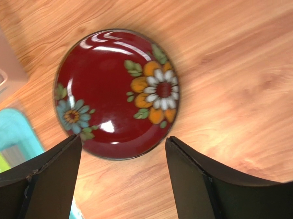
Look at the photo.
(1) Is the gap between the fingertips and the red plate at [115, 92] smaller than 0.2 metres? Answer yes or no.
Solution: Yes
